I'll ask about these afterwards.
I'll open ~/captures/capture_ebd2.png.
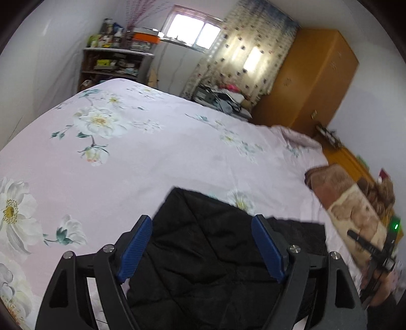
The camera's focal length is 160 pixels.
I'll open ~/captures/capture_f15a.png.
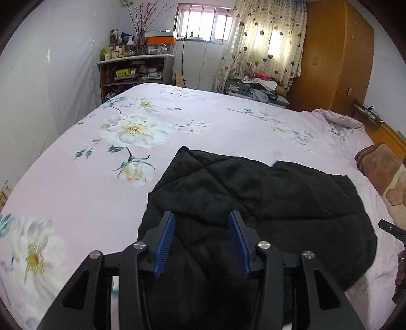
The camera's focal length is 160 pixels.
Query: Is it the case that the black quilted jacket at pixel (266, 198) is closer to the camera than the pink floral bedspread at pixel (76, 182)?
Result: Yes
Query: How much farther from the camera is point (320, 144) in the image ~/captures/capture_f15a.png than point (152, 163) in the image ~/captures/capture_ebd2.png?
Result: 199 mm
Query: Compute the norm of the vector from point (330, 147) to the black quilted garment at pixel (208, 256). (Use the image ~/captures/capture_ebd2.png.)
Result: Around 1660 mm
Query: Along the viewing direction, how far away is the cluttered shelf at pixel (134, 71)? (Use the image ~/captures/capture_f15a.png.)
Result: Around 1148 mm
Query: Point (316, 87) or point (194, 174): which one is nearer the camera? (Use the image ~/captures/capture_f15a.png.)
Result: Point (194, 174)
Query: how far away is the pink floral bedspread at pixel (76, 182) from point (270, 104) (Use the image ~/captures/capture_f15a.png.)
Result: Around 1596 mm
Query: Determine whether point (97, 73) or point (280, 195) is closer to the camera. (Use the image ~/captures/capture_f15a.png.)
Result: Point (280, 195)
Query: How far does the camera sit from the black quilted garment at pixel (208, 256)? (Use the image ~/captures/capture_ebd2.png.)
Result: Around 197 mm
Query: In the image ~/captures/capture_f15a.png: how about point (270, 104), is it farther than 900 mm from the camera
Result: Yes
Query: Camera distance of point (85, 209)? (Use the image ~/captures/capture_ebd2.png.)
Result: Around 232 mm
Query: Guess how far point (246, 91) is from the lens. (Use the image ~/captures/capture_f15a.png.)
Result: Around 1362 mm
